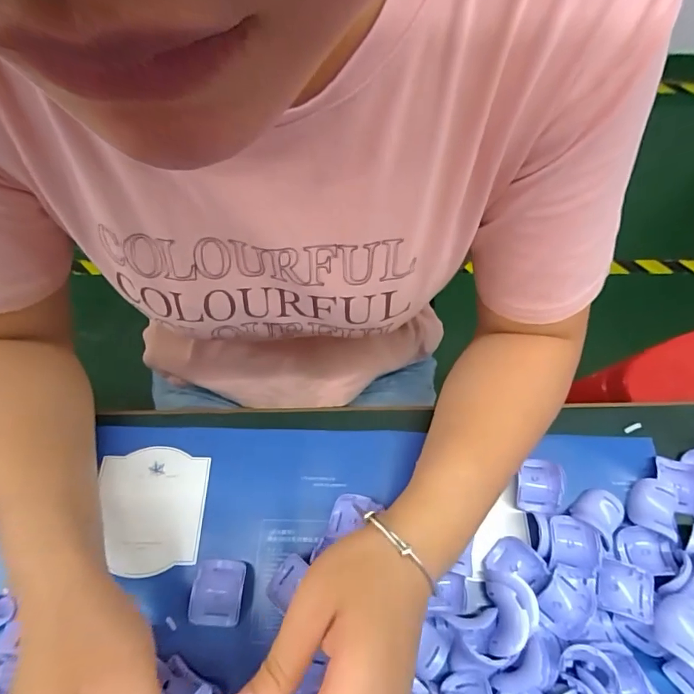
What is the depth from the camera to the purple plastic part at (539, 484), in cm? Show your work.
Edges: (539, 459), (539, 514)
Physical size across the view ≈ 3.9 cm
Size in pixels = 514 − 459 = 55 px
Focal length ≈ 440 px
Distance from the camera = focal length × physical size ÷ size in pixels = 440 × 3.9 ÷ 55 = 31.2 cm
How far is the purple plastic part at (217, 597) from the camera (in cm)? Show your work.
Edges: (217, 559), (217, 627)
Physical size across the view ≈ 4.3 cm
Size in pixels = 627 − 559 = 68 px
Distance from the camera = focal length × physical size ÷ size in pixels = 440 × 4.3 ÷ 68 = 27.8 cm
